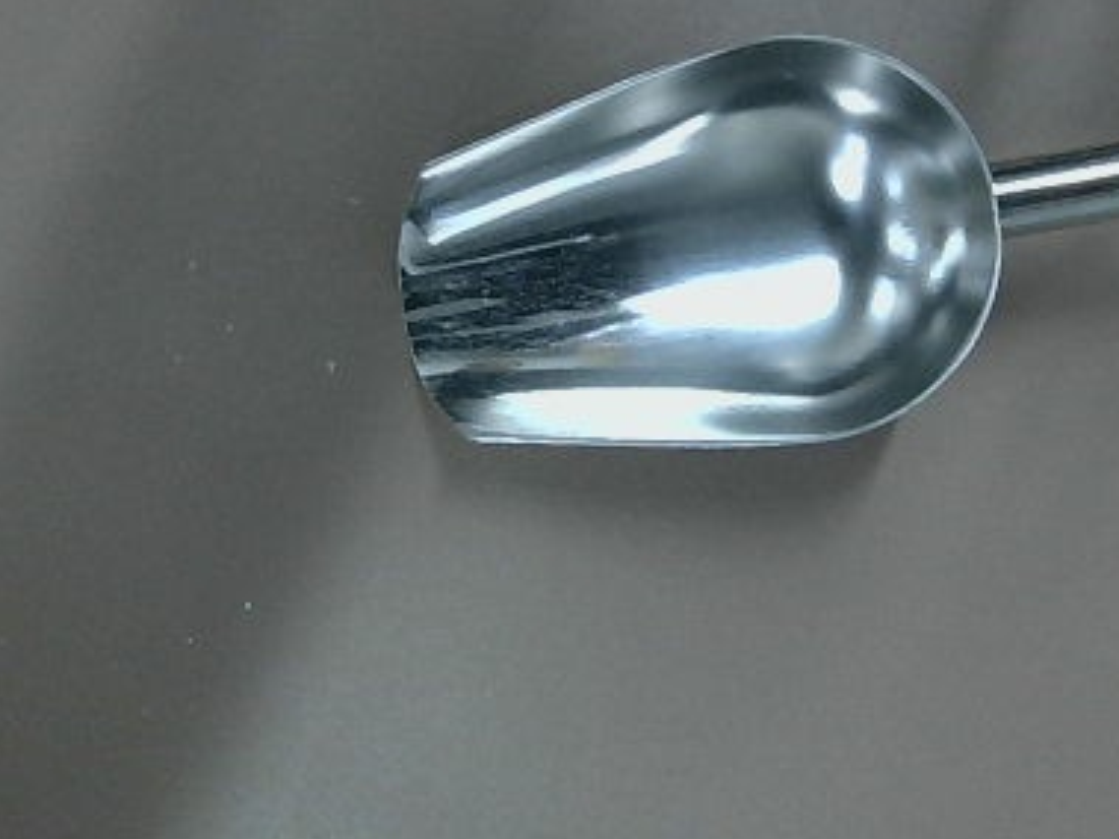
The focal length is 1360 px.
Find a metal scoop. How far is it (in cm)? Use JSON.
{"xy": [733, 249], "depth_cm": 33.6}
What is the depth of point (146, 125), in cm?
34.9
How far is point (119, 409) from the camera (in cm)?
34.2
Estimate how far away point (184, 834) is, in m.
0.34
